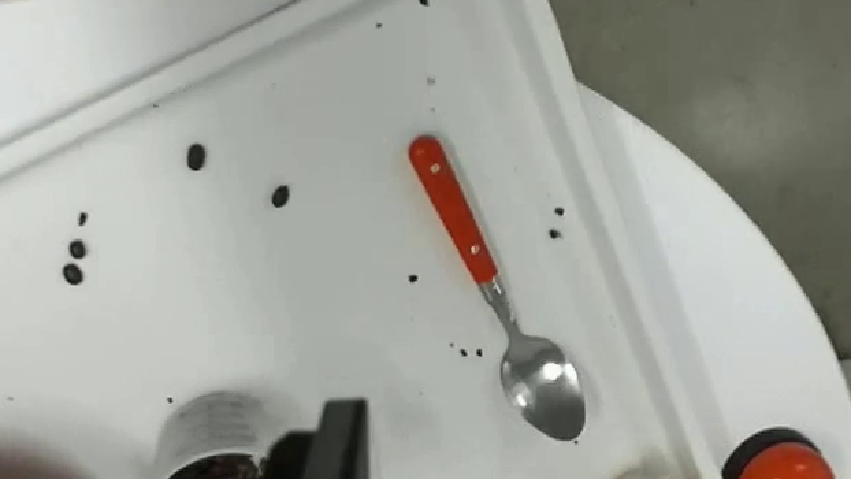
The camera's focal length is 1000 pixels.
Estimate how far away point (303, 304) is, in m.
0.538
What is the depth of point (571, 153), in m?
0.541
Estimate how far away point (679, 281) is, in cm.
62.2
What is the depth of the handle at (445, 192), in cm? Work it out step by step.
True size ≈ 9.1 cm
Endpoints: (418, 137), (490, 281)
Size in pixels = √((490 − 418)² + (281 − 137)²) = 161 px
Depth = focal length × true size / size in pixels = 1000 × 9.1 / 161 = 56.5 cm
